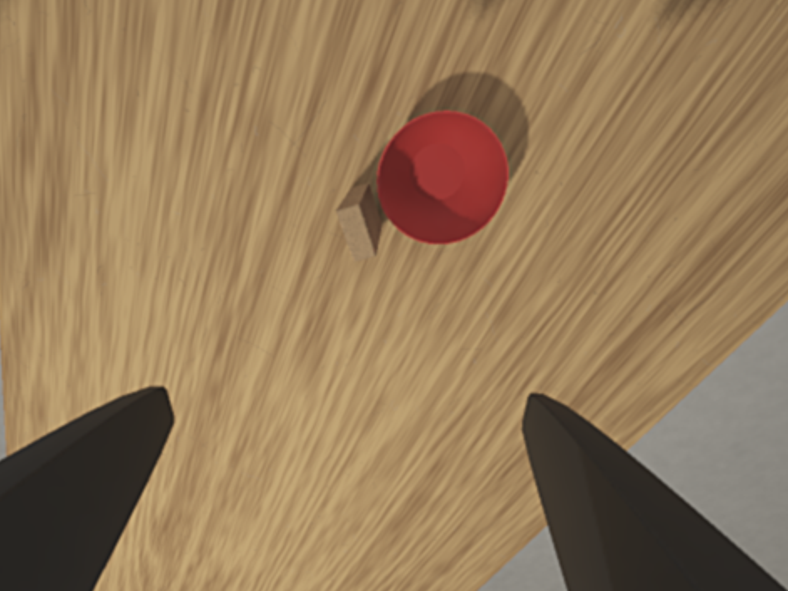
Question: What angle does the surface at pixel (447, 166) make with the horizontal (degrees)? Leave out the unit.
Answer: 0

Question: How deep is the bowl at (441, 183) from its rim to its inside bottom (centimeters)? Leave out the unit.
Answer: 4.4

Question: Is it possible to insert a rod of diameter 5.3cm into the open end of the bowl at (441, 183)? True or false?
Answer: true

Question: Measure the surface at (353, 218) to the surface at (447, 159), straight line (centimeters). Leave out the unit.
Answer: 10.3

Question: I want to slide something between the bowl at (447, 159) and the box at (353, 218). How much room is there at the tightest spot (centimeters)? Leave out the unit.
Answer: 1.0

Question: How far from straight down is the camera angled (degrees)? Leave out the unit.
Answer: 28

